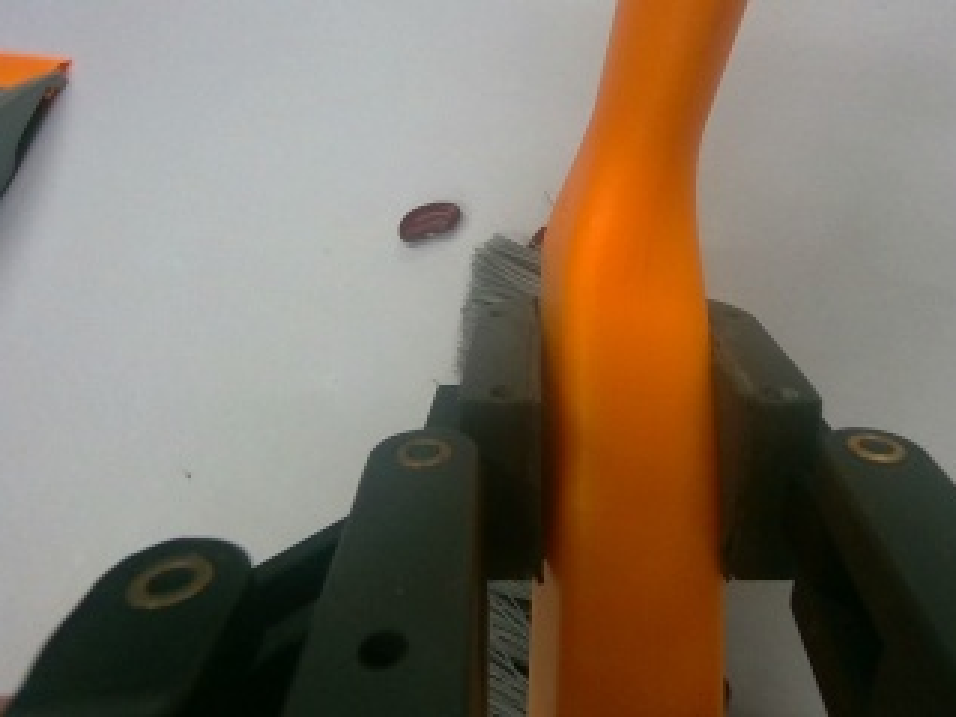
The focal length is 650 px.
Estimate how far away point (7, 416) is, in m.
0.184
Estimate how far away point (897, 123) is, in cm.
13.3
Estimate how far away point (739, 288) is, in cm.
13.4
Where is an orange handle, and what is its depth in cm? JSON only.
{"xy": [628, 596], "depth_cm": 7.8}
